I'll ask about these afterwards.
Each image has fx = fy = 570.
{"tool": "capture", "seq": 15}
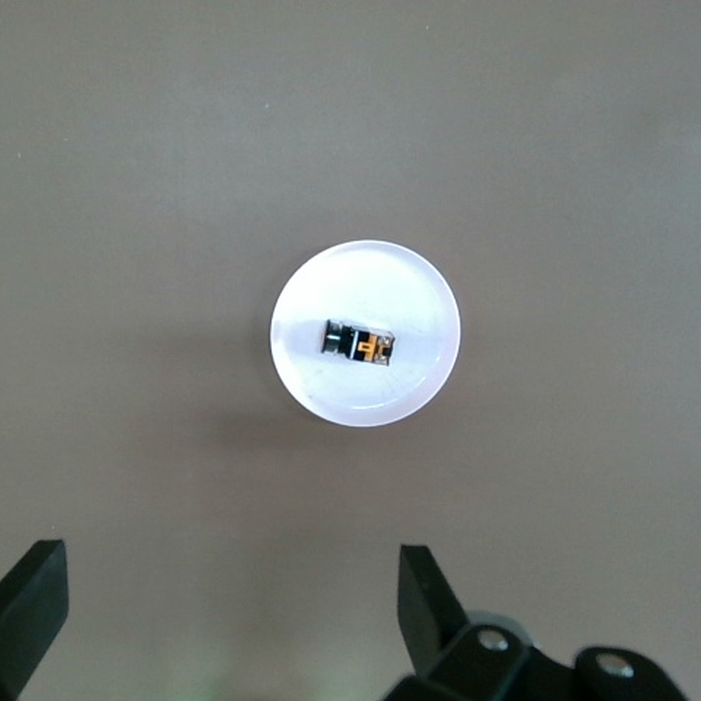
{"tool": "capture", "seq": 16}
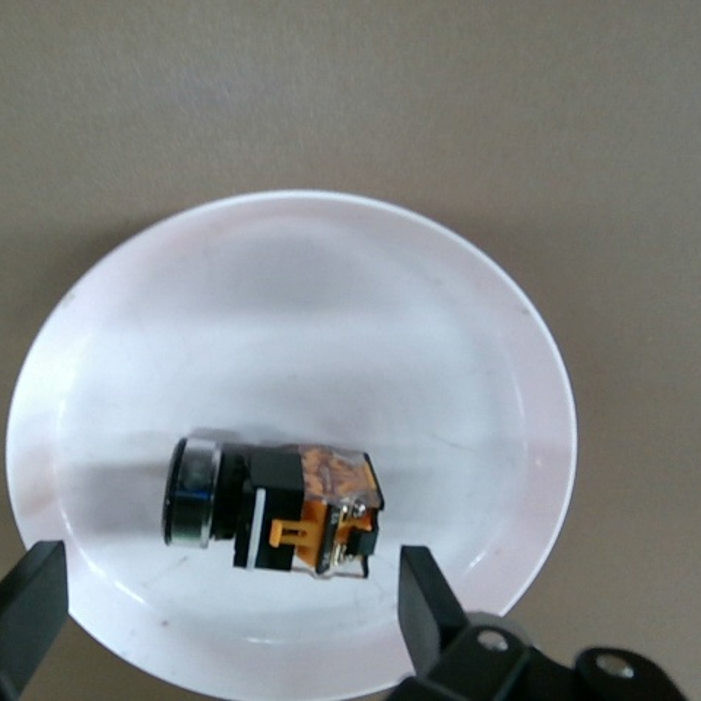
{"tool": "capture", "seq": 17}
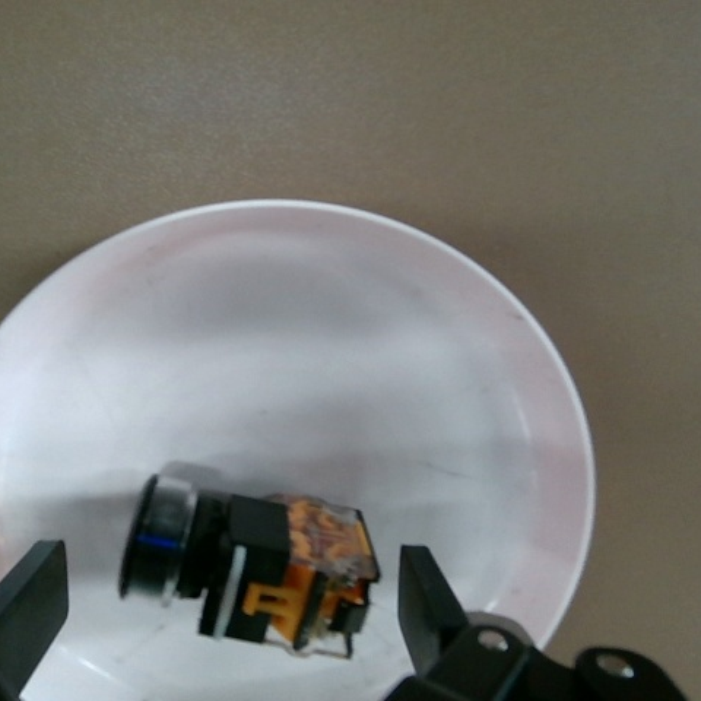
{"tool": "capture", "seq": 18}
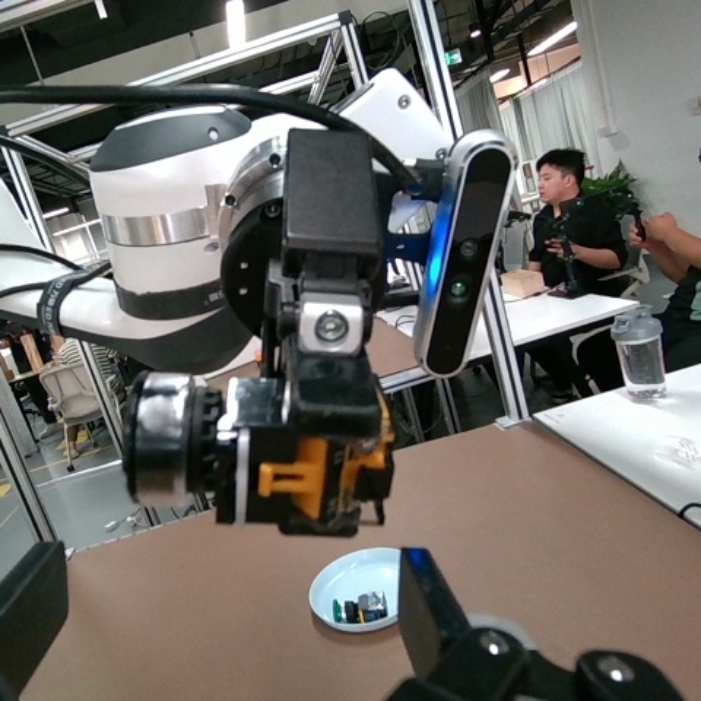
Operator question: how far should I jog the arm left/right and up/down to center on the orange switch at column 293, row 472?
0.7in right / 0.7in up.
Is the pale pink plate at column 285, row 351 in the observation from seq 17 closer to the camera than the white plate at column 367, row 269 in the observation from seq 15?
Yes.
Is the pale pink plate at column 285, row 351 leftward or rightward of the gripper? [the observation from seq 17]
Right.
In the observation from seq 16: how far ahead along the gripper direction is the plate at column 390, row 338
1.3in.
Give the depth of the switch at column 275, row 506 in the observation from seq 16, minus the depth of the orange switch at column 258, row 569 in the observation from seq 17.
1.0in.
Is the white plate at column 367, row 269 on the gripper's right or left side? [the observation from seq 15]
Right.
